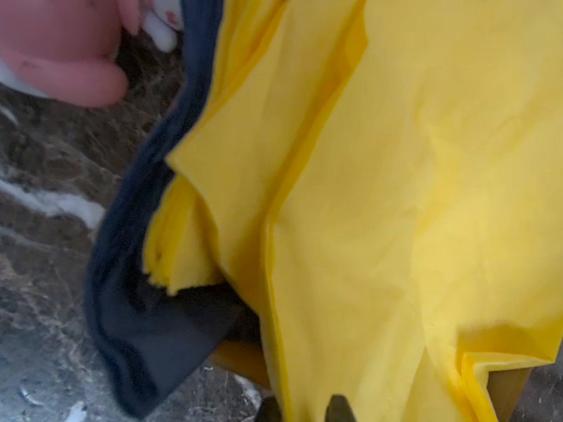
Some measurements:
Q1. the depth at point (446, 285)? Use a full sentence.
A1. From the lens, point (446, 285) is about 15.5 cm away.

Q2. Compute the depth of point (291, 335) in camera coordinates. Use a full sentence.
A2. The distance between the lens and point (291, 335) is 9.6 cm.

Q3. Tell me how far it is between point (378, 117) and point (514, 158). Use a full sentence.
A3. The straight-line distance between point (378, 117) and point (514, 158) is 8.2 cm.

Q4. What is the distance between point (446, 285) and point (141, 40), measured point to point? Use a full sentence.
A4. Point (446, 285) and point (141, 40) are 15.0 cm apart.

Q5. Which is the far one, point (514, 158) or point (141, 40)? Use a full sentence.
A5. Of point (514, 158) and point (141, 40), the one sitting further away is point (514, 158).

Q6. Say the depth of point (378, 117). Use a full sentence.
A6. The distance from the camera to point (378, 117) is 10.4 cm.

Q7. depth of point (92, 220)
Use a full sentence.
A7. Point (92, 220) lies at roughly 12.4 cm from the camera.

